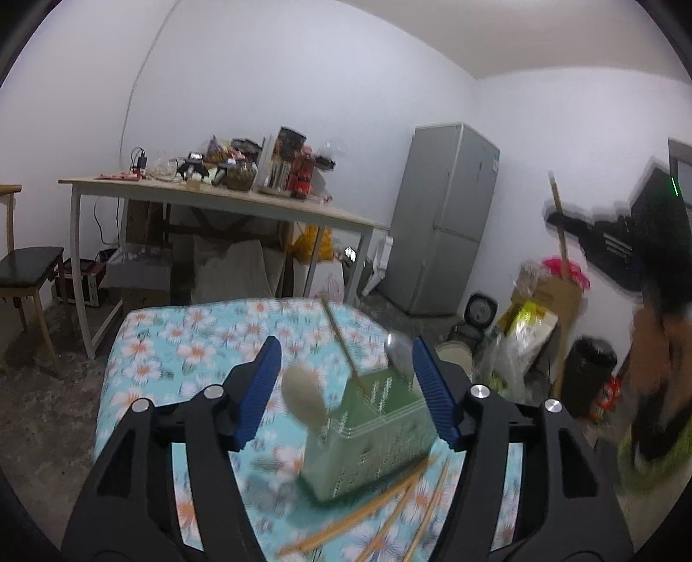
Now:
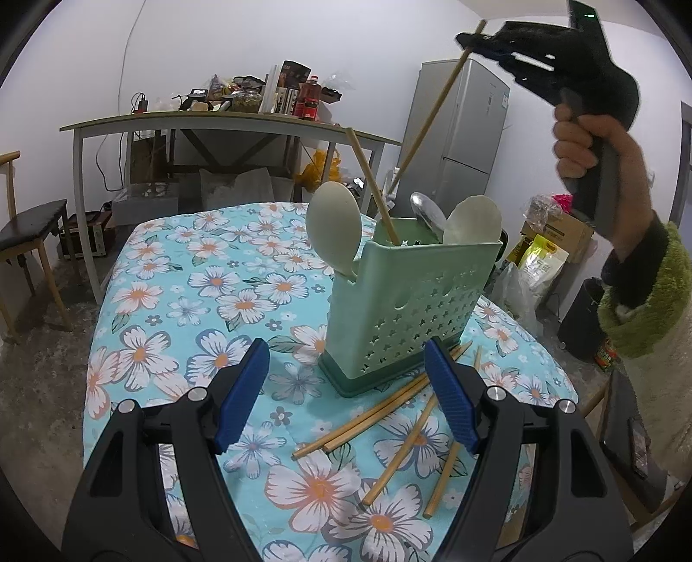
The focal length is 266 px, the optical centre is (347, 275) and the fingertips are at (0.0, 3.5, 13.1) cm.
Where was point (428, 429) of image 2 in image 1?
[388, 537]
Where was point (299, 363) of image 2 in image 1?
[280, 481]
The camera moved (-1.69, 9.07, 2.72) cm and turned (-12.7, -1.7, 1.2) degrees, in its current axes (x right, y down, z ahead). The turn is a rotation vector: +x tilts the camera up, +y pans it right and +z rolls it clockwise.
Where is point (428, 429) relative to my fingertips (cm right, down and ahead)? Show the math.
Same point in image 1: (388, 537)
Lens distortion: too large to triangulate
Depth ≈ 19.6 cm
Right of the camera ≈ 7.1 cm
Down from the camera ≈ 13.5 cm
Offset = (right, down, depth) - fingertips = (7.1, 13.5, 19.6) - (0.0, 3.5, 13.1) = (7.1, 10.0, 6.5) cm
Between the fingers? no
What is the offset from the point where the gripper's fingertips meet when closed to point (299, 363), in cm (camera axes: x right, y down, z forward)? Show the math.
Same point in image 1: (280, 481)
Lens distortion: too large to triangulate
Depth ≈ 23.9 cm
Right of the camera ≈ -4.6 cm
Down from the camera ≈ 8.4 cm
Offset = (right, down, depth) - fingertips = (-4.6, 8.4, 23.9) - (0.0, 3.5, 13.1) = (-4.6, 4.9, 10.8) cm
Between the fingers? no
